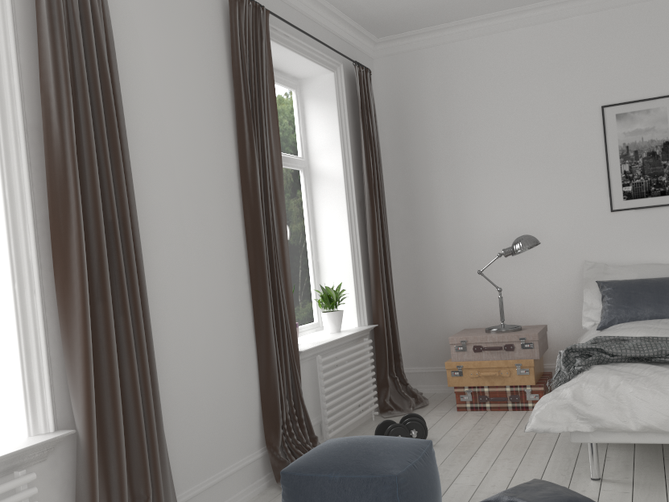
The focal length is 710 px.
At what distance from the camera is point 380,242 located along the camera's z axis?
557cm

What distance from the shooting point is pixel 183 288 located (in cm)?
338

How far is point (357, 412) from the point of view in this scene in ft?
15.9

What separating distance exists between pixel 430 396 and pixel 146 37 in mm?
3772

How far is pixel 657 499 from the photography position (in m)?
3.12

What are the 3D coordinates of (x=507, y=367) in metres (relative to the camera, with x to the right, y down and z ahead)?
(1.24, 0.83, 5.07)

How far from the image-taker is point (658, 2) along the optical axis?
17.3 ft

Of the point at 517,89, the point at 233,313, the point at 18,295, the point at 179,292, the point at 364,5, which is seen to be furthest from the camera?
the point at 517,89

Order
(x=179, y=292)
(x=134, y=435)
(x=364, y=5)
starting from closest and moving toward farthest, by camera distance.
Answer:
(x=134, y=435)
(x=179, y=292)
(x=364, y=5)

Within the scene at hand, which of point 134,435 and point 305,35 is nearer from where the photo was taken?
point 134,435

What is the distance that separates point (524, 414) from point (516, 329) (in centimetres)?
62

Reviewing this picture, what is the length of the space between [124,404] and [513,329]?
3238 mm

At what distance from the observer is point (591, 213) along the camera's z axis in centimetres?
550

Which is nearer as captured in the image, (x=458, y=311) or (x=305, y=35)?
(x=305, y=35)

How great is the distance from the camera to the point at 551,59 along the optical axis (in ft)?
18.4

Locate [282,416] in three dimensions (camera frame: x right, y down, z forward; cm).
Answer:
(-29, 93, 397)

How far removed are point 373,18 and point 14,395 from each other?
4.08 m

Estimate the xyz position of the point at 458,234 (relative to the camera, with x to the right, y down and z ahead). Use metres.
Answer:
(1.03, -0.14, 5.93)

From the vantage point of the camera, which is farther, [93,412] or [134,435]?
[134,435]

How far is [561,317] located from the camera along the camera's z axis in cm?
561

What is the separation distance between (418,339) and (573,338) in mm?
1273

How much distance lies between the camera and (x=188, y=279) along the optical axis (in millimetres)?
3421

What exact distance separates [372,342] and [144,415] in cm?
296
